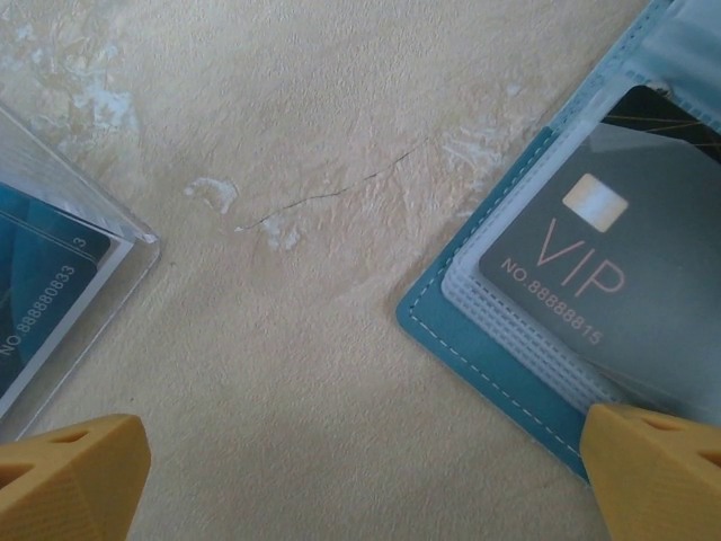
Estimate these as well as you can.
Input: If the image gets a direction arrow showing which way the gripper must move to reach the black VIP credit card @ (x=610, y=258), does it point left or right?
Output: right
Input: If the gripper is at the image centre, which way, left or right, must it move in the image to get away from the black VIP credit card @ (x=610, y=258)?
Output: left
